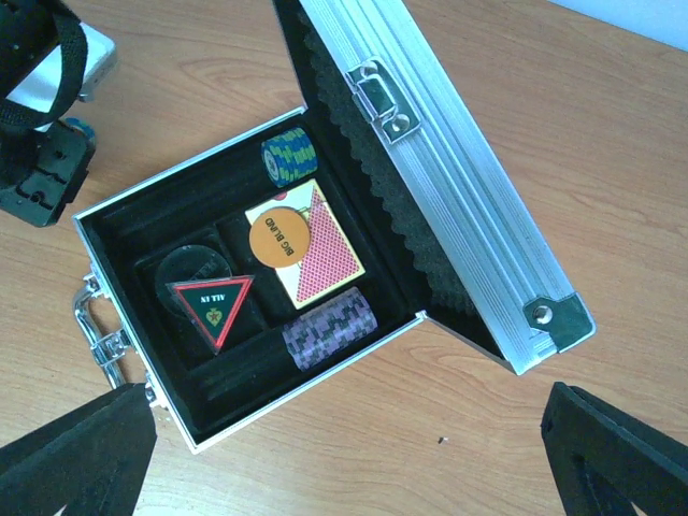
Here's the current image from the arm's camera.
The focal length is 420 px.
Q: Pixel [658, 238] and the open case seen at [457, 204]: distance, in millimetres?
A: They're about 389 millimetres apart.
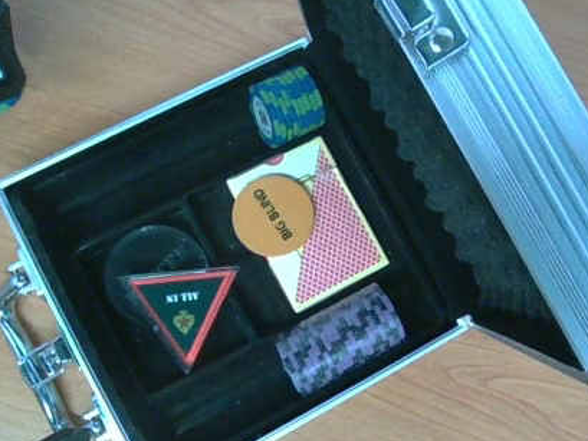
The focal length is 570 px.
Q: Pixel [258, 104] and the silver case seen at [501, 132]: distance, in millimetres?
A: They're about 235 millimetres apart.
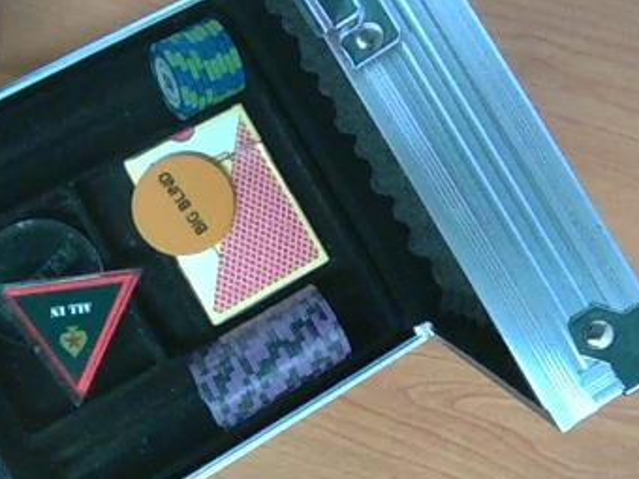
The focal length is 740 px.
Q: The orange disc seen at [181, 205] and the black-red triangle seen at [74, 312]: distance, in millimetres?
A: They're about 72 millimetres apart.
